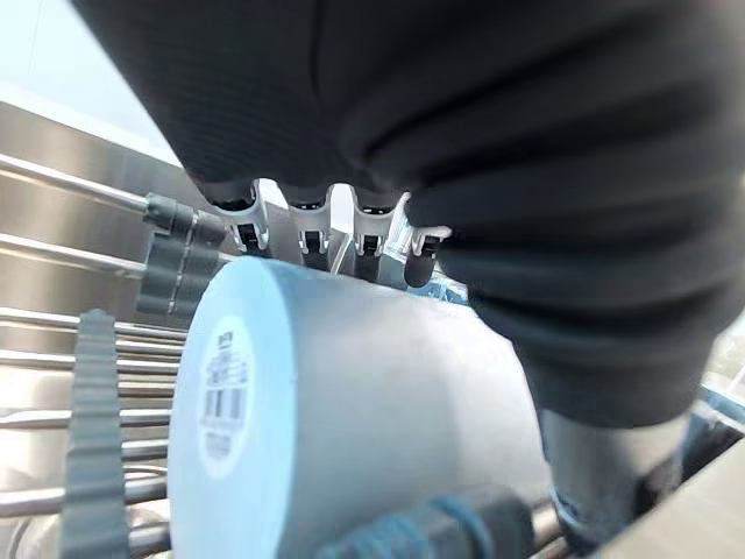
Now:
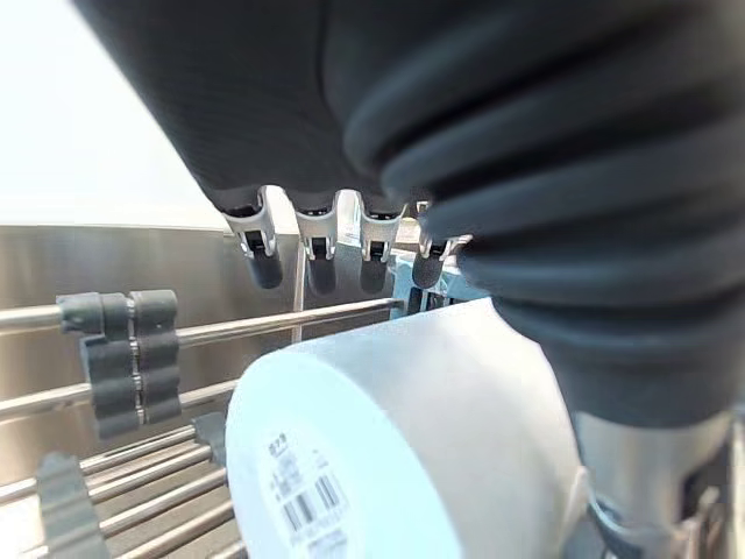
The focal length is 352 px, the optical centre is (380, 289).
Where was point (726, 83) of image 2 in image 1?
on the gripper
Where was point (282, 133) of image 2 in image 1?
on the gripper
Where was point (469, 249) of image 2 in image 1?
on the gripper
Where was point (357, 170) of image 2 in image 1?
on the gripper
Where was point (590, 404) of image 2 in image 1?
on the gripper
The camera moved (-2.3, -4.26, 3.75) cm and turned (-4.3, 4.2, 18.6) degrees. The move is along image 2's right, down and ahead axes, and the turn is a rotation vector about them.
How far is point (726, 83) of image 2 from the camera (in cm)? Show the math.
Match in image 1: it moves with the camera, so can't triangulate
Estimated depth ~ 4.4 cm
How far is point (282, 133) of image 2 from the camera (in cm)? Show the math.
Match in image 1: it moves with the camera, so can't triangulate
Estimated depth ~ 6.9 cm
